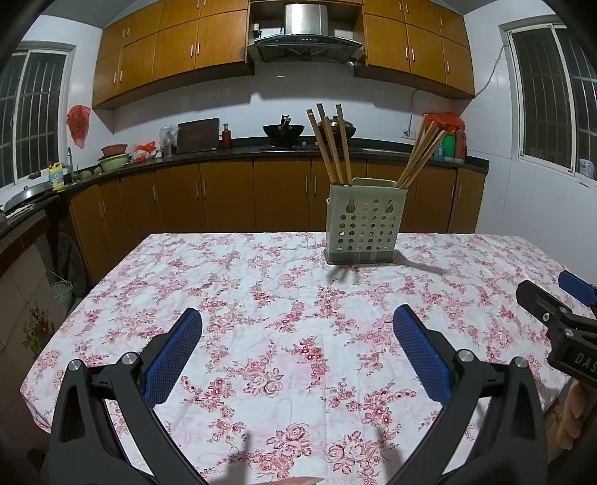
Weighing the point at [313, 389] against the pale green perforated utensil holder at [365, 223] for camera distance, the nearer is the point at [313, 389].
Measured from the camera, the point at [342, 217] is 0.372 metres away.
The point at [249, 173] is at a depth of 1.459 metres.
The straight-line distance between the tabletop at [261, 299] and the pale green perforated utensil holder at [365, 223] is 0.207 metres.
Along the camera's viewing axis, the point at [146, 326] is 0.245 metres out.
